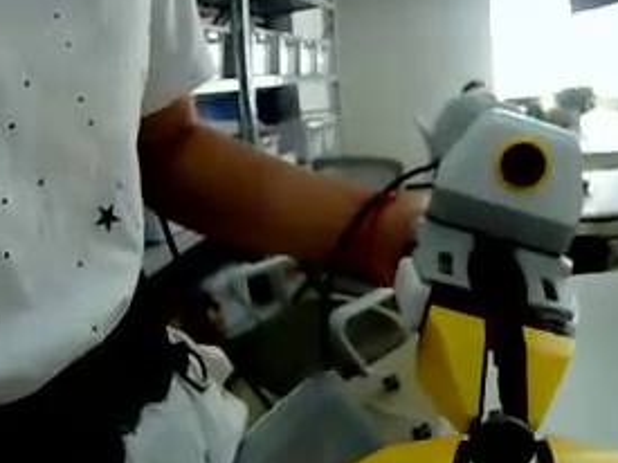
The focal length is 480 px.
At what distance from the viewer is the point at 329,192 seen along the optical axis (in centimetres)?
37.5

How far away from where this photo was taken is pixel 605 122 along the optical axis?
278.7cm

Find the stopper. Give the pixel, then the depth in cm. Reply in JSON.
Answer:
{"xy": [502, 441], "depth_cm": 10.8}

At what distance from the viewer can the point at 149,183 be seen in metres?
0.41

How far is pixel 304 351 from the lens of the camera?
1.41 metres

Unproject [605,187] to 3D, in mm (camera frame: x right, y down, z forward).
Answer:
(624, -93, 867)

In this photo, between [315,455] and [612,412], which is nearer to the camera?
[315,455]

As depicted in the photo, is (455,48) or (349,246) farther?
(455,48)

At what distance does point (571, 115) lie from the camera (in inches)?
110.27

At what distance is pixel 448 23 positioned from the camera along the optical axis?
13.420ft

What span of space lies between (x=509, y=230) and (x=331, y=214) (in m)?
0.16

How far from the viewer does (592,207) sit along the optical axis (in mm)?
784

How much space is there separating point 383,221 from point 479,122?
0.425ft

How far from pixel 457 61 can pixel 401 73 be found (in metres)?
0.56

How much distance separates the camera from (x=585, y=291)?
688 millimetres

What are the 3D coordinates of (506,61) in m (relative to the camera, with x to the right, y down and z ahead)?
(1.753, -1.595, 3.936)

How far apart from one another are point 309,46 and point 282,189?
8.772 ft

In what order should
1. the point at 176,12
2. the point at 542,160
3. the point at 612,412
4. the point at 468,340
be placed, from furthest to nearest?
1. the point at 612,412
2. the point at 176,12
3. the point at 542,160
4. the point at 468,340
